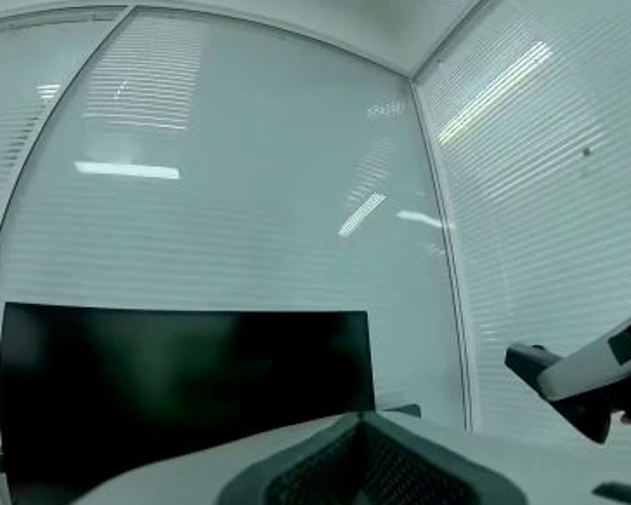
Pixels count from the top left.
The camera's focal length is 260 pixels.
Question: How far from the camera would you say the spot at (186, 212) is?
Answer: 0.587 m.

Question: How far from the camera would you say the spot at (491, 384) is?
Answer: 0.579 m.

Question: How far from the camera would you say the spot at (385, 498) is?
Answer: 0.070 m.

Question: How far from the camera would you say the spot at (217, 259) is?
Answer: 0.575 m.

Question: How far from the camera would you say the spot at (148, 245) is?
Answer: 0.535 m.

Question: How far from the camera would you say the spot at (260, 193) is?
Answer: 0.663 m.

